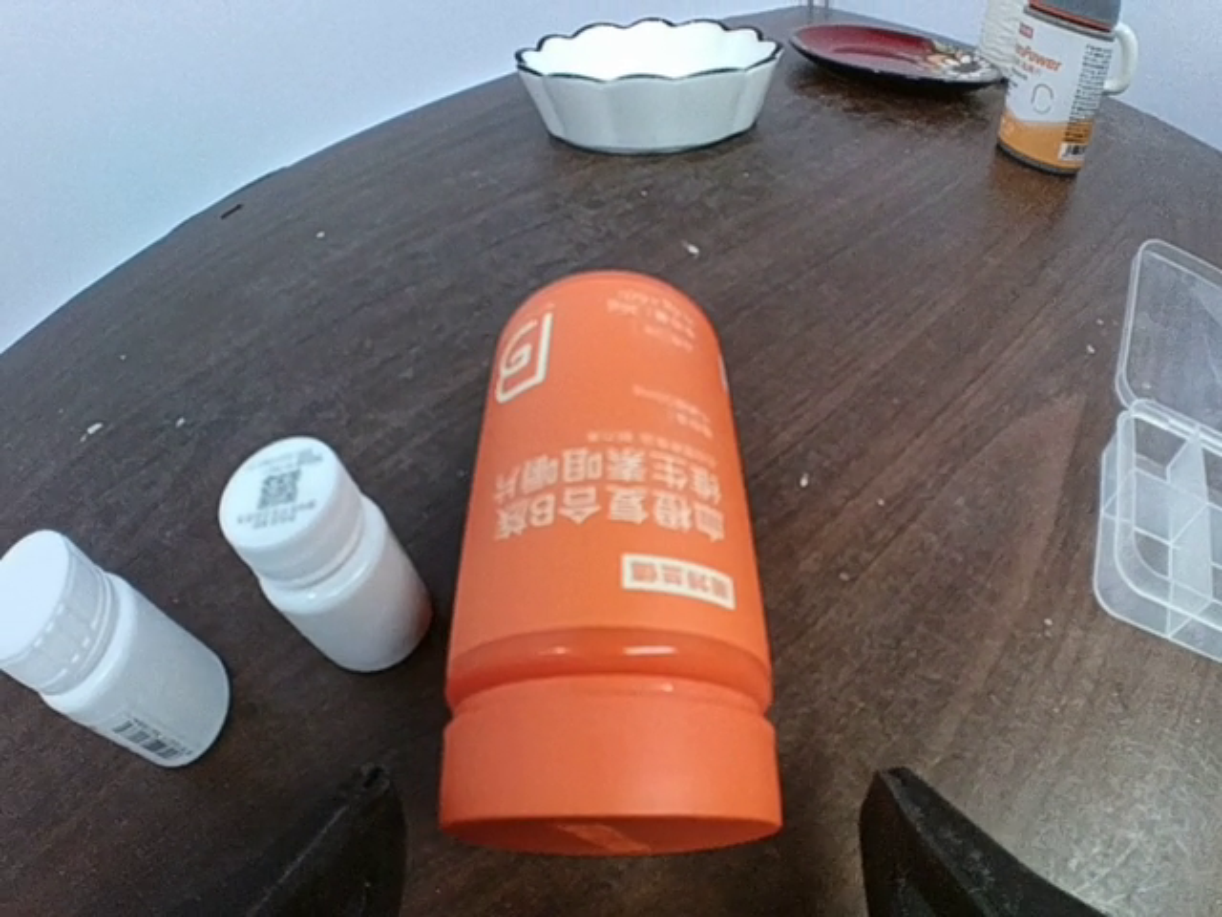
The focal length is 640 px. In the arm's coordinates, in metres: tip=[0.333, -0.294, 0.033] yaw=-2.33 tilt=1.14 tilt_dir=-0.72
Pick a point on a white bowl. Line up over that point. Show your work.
White bowl: pixel (650, 77)
Where the gripper would land: (636, 811)
Error right in the picture ≈ 0.009 m
Error up in the picture ≈ 0.273 m
Picture right, in the arm's axes = (cos(yaw), sin(yaw)) = (cos(-2.33), sin(-2.33)) = (-0.688, -0.725)
Picture up, in the arm's axes = (-sin(yaw), cos(yaw)) = (0.725, -0.688)
Move = error right × picture right + error up × picture up = 0.009 × (-0.688, -0.725) + 0.273 × (0.725, -0.688) = (0.192, -0.194) m
New position = tip + move = (0.333, -0.294) + (0.192, -0.194) = (0.525, -0.488) m
Distance to move = √(0.192² + (-0.194)²) = 0.273 m
Already lined up (within 0.02 m)? 0.273 ≥ 0.02, so no
